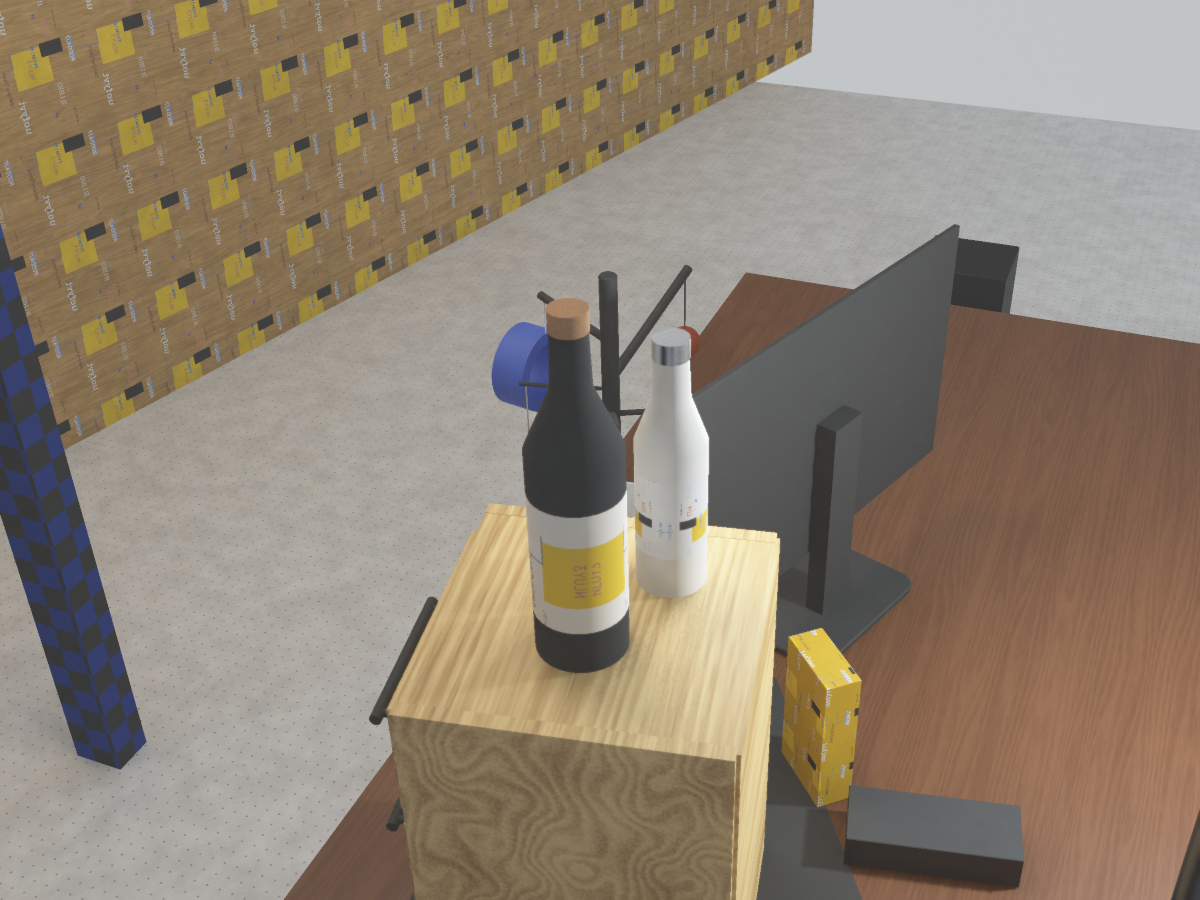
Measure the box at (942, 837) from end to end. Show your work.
Physical size ≈ 17.3 cm
Edges: (846, 825), (1022, 847)
Apparent size = √((1022 - 846)² + (847 - 825)²) = 177 px
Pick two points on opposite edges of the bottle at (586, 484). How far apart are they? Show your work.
Physical size ≈ 7.4 cm
Edges: (524, 486), (625, 484)
Apparent size = √((625 - 524)² + (486 - 484)²) = 101 px
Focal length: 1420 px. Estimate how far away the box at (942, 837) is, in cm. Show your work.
Distance = focal length · physical size / apparent size = 1420 · 17.3 / 177 = 138.8 cm
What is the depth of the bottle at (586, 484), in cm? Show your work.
Distance = focal length · physical size / apparent size = 1420 · 7.4 / 101 = 104.0 cm
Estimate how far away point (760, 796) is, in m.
1.32
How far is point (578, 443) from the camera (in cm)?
100.3
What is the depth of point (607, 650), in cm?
110.5
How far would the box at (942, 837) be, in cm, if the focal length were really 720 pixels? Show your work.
Distance = focal length · physical size / apparent size = 720 · 17.3 / 177 = 70.4 cm
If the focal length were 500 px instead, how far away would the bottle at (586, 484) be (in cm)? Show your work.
Distance = focal length · physical size / apparent size = 500 · 7.4 / 101 = 36.6 cm
